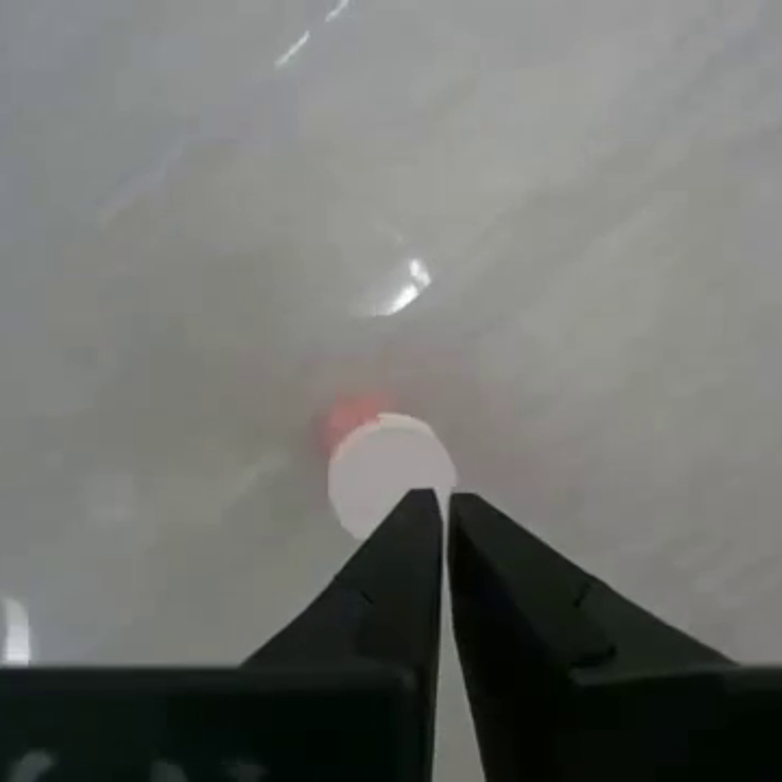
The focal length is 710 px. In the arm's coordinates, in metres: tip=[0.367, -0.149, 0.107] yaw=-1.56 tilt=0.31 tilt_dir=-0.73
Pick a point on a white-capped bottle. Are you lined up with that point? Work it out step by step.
White-capped bottle: pixel (387, 470)
Going straight down, the gripper lands at: (388, 463)
Offset right in the image: about 0.000 m
Offset up in the image: about -0.002 m
Image right, in the arm's axes = (cos(yaw), sin(yaw)) = (cos(-1.56), sin(-1.56)) = (0.011, -1.000)
Image up, in the arm's axes = (-sin(yaw), cos(yaw)) = (1.000, 0.011)
Move = offset right * image right + offset up * image up = 0.000 * (0.011, -1.000) + (-0.002) * (1.000, 0.011) = (-0.002, 0.000) m
New position = tip + move = (0.367, -0.149) + (-0.002, 0.000) = (0.365, -0.149) m
Distance to move = sqrt((-0.002)^2 + 0.000^2) = 0.002 m
Lined up (within 0.02 m)? 0.002 < 0.02, so yes
